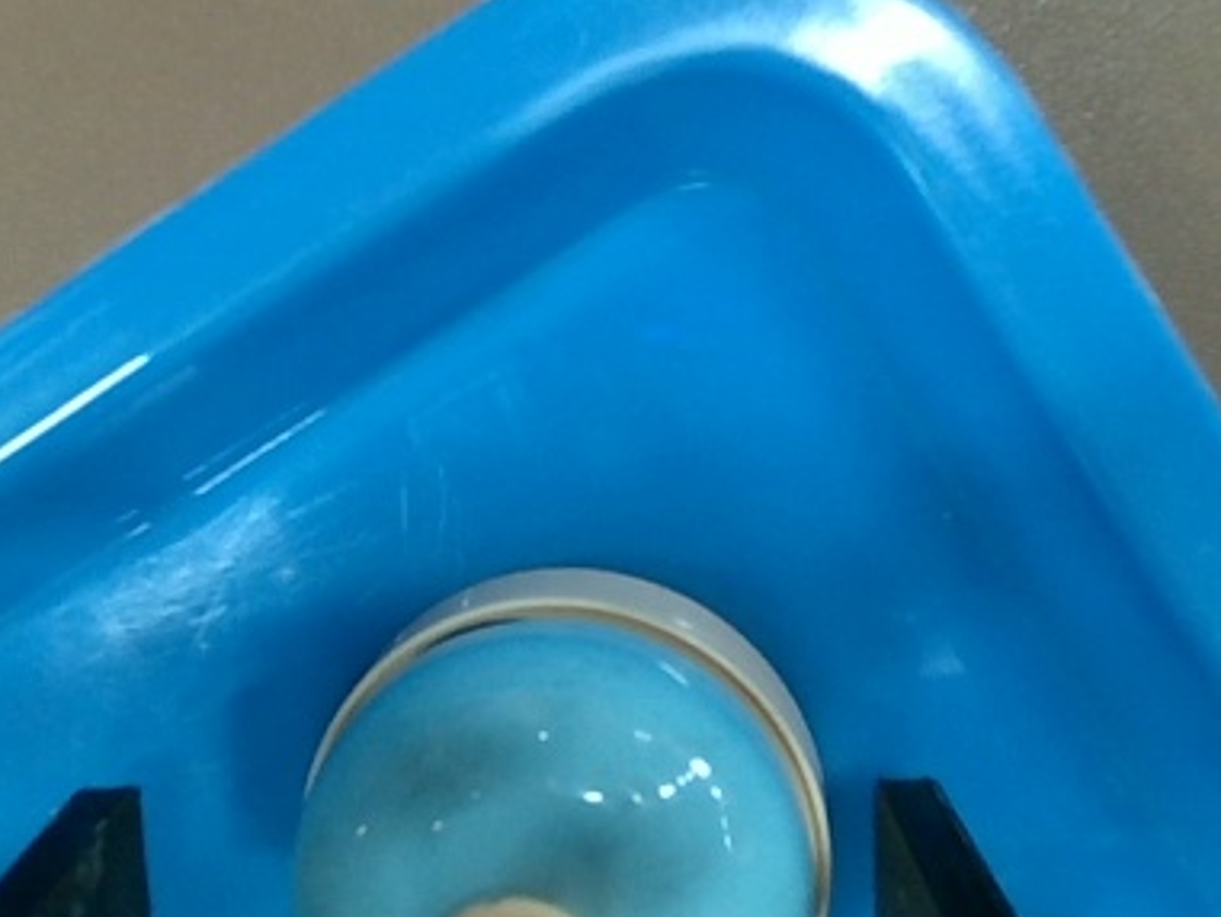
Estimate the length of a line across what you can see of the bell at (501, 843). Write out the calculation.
Actual size ≈ 6.0 cm
Edge pixels: (299, 843), (828, 843)
Apparent size = 828 - 299 = 529 px
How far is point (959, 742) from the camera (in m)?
0.15
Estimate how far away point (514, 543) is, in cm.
16.0
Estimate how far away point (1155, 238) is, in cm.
15.2
